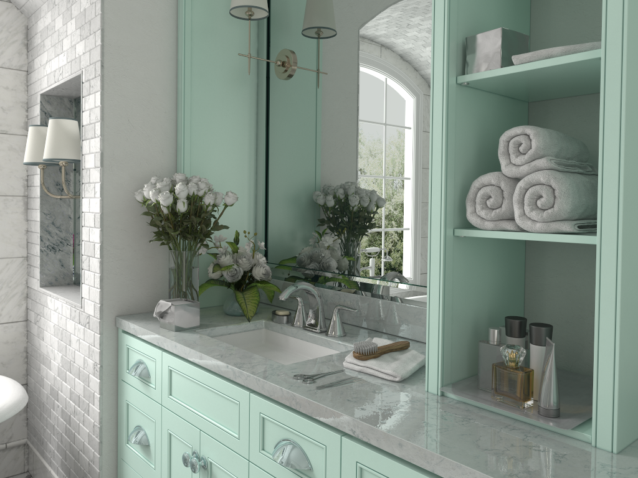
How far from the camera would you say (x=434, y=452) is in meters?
1.16

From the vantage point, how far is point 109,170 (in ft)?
7.99

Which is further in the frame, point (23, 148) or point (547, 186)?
point (23, 148)

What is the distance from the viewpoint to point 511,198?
1399 millimetres

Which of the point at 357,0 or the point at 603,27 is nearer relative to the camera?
the point at 603,27

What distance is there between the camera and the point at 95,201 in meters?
2.45

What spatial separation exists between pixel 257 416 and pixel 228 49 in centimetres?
182

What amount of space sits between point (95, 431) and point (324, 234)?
135 cm

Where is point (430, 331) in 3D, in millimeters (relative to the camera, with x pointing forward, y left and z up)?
(1516, -307, -318)

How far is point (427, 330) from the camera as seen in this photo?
152 centimetres

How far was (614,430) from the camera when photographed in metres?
1.16

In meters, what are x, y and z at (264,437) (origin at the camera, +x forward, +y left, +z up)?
(1.63, 0.16, -0.66)

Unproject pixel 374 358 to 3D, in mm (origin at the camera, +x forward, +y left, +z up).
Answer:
(1735, -175, -450)

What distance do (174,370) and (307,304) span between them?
2.39ft

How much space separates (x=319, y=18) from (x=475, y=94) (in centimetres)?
118

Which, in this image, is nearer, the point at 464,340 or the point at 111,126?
the point at 464,340

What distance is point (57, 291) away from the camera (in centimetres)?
298

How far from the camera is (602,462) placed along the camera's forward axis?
3.67 ft

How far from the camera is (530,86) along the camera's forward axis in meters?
1.52

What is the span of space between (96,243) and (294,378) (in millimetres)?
1283

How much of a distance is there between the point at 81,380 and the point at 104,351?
297 mm

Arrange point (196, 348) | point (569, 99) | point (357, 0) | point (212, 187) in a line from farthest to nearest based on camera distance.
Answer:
point (212, 187), point (357, 0), point (196, 348), point (569, 99)

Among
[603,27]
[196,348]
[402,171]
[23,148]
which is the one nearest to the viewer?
[603,27]
